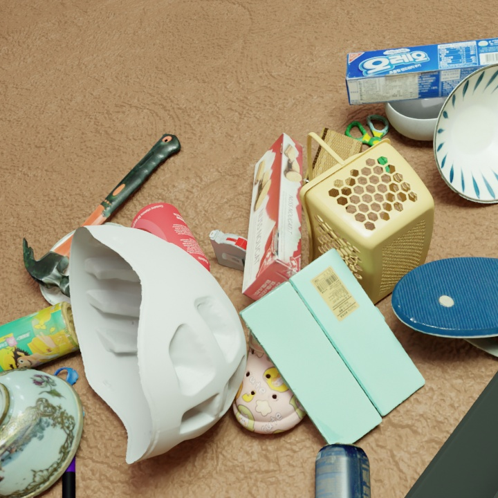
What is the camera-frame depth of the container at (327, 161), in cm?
90.0
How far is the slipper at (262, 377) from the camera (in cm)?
74.1
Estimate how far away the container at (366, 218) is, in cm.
76.7
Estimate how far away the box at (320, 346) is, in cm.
69.8
